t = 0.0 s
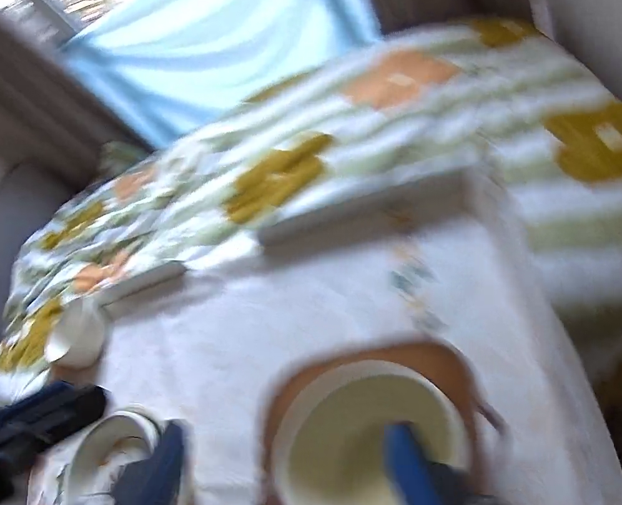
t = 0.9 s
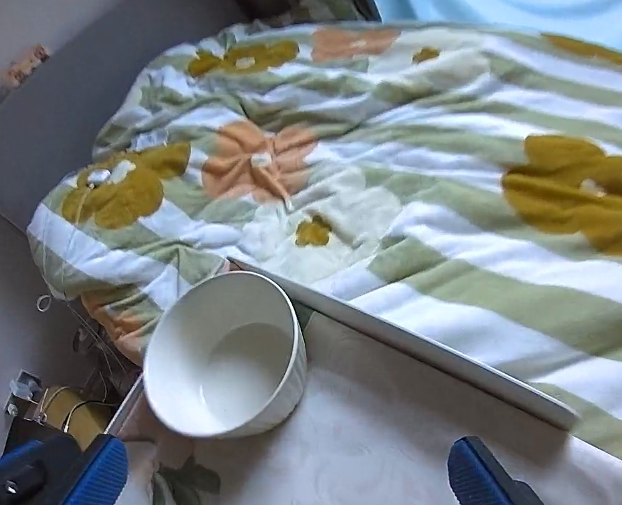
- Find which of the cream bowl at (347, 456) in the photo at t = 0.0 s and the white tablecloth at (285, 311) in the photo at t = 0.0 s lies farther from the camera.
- The white tablecloth
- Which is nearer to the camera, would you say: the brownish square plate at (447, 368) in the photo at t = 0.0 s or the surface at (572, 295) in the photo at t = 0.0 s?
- The brownish square plate at (447, 368) in the photo at t = 0.0 s
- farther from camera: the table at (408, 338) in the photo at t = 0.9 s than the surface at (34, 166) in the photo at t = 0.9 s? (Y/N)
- N
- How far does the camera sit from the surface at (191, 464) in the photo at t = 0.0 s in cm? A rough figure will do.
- 31cm
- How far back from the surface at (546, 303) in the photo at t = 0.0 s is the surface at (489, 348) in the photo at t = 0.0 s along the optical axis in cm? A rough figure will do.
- 5cm
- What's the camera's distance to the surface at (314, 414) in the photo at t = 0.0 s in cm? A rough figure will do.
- 22cm
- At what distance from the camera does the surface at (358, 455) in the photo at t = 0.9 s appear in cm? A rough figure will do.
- 20cm
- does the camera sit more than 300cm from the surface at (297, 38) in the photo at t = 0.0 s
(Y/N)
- N
